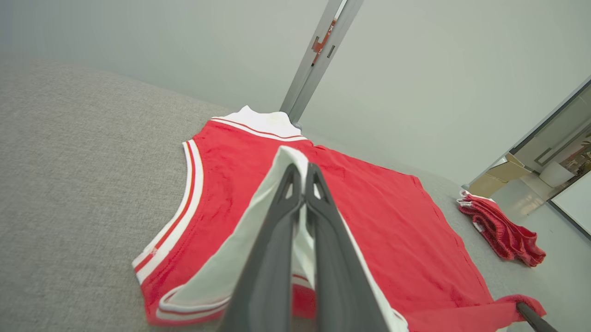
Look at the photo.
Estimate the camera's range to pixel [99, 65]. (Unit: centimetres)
55.3 centimetres.
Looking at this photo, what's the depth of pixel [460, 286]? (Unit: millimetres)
288 millimetres.
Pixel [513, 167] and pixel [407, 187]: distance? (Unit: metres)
1.250 metres.
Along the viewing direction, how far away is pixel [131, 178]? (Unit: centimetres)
20.4 centimetres.
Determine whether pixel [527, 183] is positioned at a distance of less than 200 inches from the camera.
Yes.
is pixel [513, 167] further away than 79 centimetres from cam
Yes.
